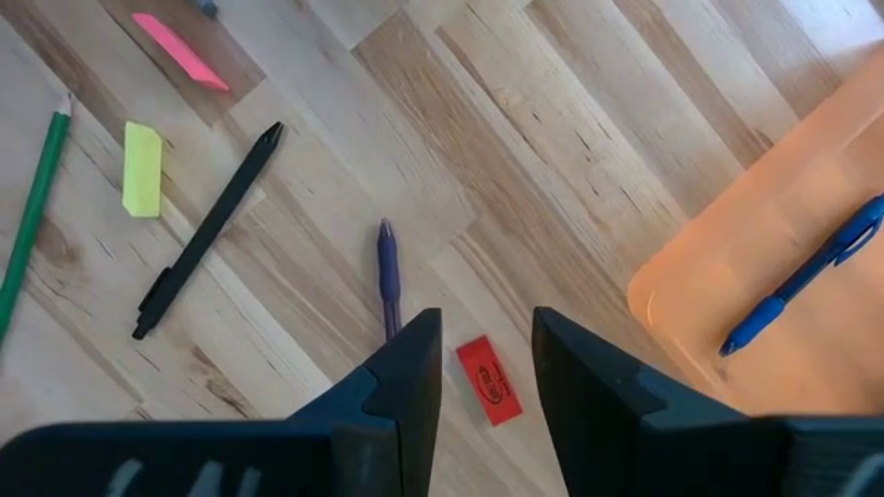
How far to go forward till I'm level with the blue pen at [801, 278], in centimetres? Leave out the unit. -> 14.4
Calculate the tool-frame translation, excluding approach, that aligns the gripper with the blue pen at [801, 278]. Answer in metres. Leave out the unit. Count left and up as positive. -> -0.196, -0.052
